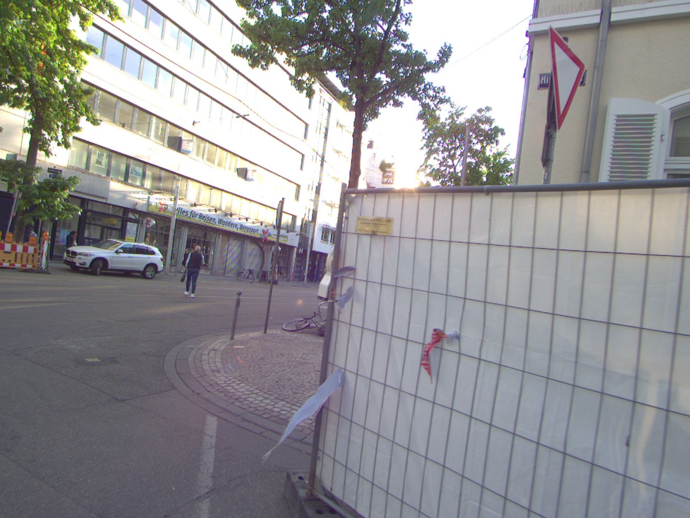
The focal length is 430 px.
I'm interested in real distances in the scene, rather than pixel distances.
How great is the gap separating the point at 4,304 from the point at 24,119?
54.6ft

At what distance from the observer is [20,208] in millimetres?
16576

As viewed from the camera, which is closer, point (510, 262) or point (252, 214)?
point (510, 262)

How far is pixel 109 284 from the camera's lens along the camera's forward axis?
49.7 ft

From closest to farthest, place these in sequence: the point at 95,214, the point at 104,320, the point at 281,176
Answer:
the point at 104,320
the point at 95,214
the point at 281,176

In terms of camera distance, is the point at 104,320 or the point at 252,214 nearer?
the point at 104,320

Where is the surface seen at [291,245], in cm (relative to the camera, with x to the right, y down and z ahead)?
(-550, -135, 4342)

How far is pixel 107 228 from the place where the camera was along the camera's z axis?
990 inches

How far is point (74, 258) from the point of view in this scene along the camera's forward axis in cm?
1922

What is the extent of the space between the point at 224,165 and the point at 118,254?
1617 cm

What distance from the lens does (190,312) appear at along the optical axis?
11166 mm

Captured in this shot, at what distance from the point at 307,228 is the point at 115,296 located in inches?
1387

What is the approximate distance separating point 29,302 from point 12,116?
15.8m

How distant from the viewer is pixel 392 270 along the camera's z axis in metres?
2.42

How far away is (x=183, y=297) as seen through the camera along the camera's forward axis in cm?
1468

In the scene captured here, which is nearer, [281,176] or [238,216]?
[238,216]

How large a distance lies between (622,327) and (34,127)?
855 inches

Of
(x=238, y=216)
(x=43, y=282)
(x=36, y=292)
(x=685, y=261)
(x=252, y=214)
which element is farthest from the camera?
(x=252, y=214)

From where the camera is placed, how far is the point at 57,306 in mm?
8912

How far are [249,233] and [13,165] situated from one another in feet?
68.4

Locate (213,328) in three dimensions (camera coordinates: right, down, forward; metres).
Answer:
(-2.94, 1.50, 9.35)

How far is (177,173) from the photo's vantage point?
96.0 feet

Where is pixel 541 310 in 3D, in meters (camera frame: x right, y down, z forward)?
(0.85, 0.22, 1.88)
